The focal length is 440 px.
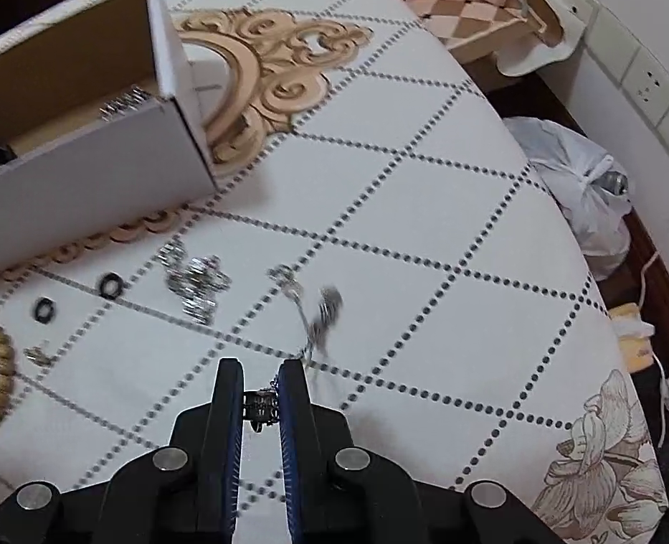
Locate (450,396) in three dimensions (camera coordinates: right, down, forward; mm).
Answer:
(50, 51, 176)

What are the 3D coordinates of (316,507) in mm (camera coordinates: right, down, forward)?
(-2, 40, 68)

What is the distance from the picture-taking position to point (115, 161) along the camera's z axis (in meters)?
0.173

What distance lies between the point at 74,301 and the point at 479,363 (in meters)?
0.197

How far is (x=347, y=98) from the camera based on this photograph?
24.2 centimetres

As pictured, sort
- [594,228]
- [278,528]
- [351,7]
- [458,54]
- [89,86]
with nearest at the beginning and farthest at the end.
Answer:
[278,528] < [89,86] < [351,7] < [594,228] < [458,54]

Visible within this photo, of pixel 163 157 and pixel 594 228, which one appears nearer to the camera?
pixel 163 157

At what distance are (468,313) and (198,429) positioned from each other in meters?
0.137

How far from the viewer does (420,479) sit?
0.535 feet

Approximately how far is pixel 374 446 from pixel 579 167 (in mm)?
540

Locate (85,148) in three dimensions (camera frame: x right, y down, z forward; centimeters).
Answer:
(-10.3, -5.2, 15.9)

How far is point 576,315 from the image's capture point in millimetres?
186

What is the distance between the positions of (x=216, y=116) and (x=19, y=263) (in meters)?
0.146

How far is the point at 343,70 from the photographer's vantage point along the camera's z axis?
252 mm

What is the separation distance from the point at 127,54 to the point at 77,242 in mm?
129

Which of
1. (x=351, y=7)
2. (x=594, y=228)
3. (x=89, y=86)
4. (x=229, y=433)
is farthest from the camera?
(x=594, y=228)

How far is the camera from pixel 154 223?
21.5 centimetres

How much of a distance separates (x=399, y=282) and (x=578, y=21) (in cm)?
64.0

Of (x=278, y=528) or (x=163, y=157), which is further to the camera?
(x=163, y=157)

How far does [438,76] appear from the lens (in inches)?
9.71

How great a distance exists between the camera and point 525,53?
593 mm

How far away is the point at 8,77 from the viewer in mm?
209

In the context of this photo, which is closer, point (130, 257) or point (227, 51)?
point (130, 257)
